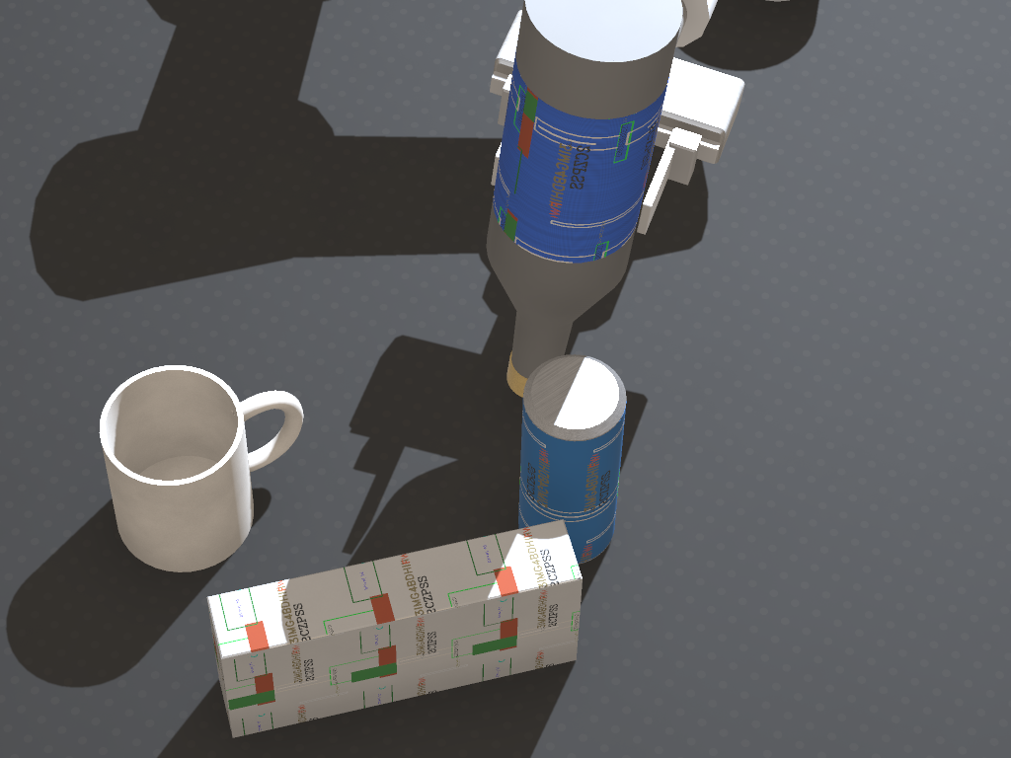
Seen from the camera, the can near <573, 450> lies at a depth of 142 centimeters.
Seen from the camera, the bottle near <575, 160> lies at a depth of 136 centimeters.
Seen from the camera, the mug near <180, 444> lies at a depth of 154 centimeters.
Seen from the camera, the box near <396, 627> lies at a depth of 140 centimeters.
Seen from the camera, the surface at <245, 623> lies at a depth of 139 centimeters.
